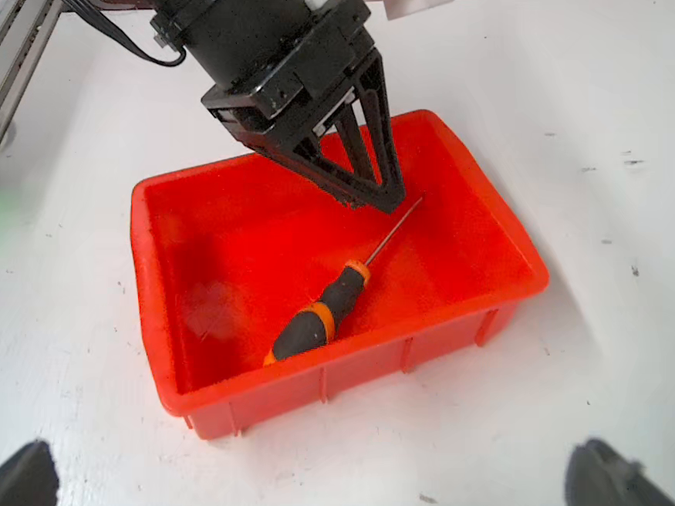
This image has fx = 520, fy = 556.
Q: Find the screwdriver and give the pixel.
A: (x=310, y=314)
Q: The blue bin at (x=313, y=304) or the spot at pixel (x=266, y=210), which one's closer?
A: blue bin not visible
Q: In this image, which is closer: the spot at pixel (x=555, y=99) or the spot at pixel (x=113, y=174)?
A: the spot at pixel (x=113, y=174)
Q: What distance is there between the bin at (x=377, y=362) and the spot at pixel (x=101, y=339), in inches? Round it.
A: ~6 inches
